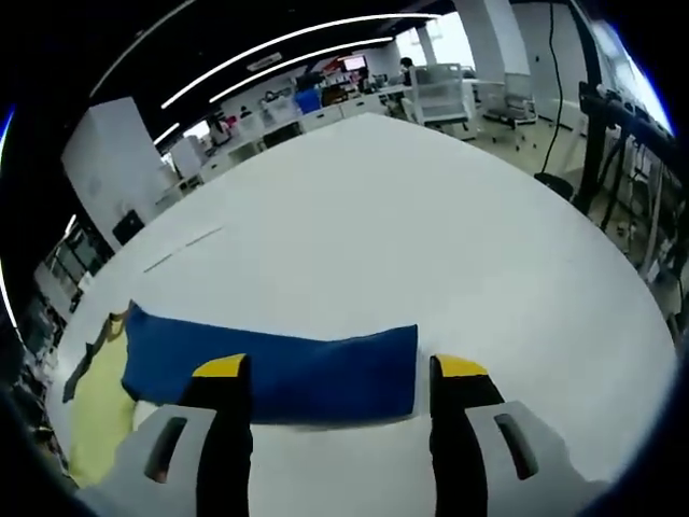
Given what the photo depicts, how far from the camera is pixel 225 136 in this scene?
10.841ft

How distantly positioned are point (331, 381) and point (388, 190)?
0.226 m

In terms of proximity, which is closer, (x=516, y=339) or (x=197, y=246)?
(x=516, y=339)

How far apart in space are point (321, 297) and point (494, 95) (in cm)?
314.8

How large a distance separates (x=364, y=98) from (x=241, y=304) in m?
2.221

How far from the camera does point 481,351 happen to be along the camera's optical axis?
0.106m

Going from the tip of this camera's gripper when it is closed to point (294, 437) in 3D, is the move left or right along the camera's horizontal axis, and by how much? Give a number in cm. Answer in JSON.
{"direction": "left", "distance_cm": 3.8}

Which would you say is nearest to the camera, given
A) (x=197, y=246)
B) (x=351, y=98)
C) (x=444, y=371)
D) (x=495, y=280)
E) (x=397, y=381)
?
(x=444, y=371)

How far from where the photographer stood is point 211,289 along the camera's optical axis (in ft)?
0.789

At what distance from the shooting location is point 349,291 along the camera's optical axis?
0.174m

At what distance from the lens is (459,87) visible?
1339mm

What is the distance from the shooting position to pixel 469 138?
1.978 metres

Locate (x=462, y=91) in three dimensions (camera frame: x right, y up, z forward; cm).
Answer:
(104.7, 144.3, 134.6)

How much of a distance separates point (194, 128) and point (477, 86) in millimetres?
5124

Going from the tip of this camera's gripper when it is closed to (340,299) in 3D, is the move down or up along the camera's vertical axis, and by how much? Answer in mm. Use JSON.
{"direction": "up", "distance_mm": 25}

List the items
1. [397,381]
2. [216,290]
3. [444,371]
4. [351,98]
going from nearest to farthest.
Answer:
[444,371] → [397,381] → [216,290] → [351,98]

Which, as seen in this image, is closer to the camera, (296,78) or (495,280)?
(495,280)

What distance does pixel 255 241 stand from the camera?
282mm

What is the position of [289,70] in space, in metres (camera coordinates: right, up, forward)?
(-1.266, 4.662, 4.101)

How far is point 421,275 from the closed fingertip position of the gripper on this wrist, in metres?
0.074

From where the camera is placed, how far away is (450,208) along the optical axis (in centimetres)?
20.5

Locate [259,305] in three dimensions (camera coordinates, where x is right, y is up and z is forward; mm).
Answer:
(-73, -42, 195)

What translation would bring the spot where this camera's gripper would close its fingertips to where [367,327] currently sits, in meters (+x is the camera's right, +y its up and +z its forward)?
(0.007, 0.010, 0.018)

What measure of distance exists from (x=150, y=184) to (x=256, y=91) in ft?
13.084

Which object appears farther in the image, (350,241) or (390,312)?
(350,241)

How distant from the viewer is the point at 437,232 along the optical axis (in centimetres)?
18.8

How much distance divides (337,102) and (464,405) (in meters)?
2.329
